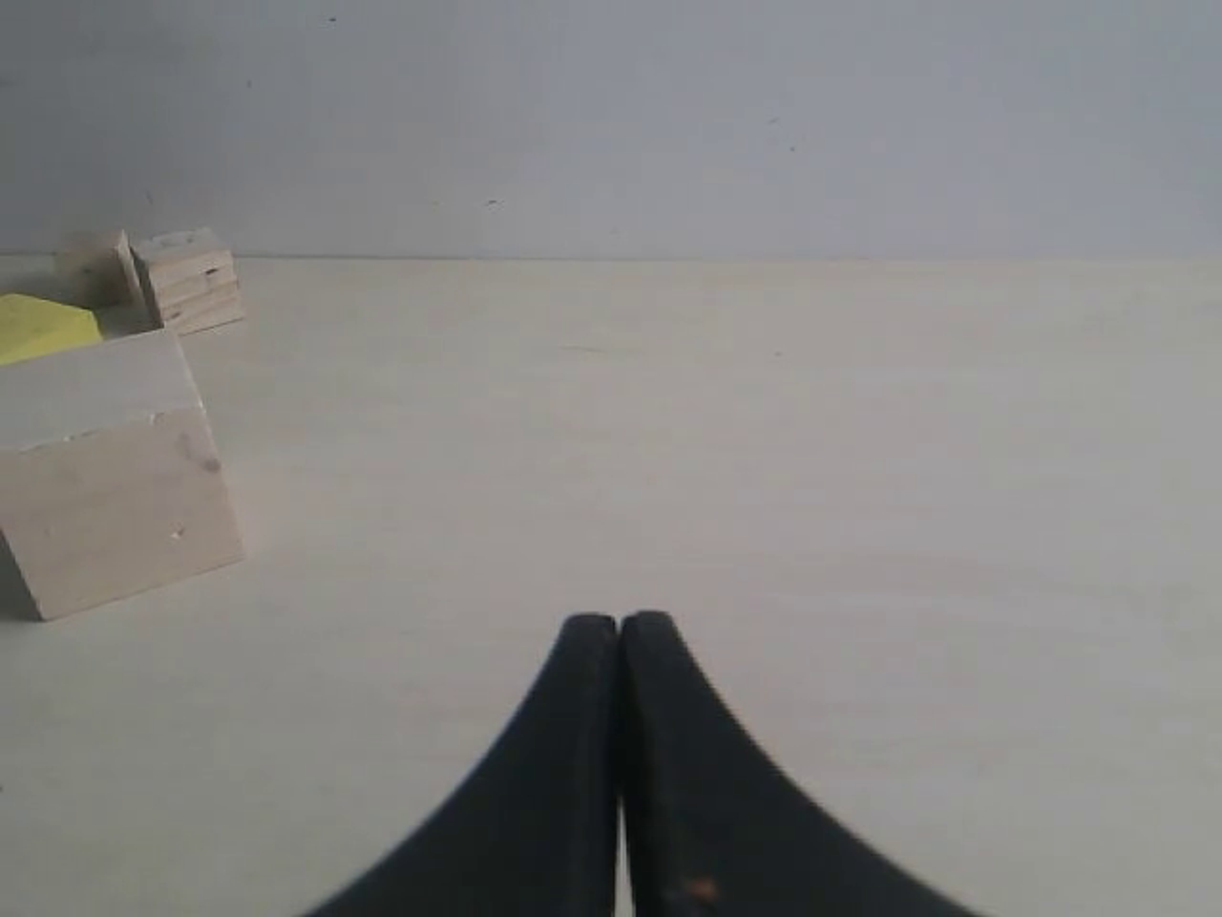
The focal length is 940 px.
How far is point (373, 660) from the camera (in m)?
0.361
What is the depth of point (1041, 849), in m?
0.291
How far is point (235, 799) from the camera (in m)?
0.311
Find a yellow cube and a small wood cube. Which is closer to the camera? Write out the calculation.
Yellow cube: at (35, 325), depth ≈ 47.8 cm
Small wood cube: at (117, 511), depth ≈ 37.5 cm
Depths: 37.5 < 47.8
Answer: small wood cube
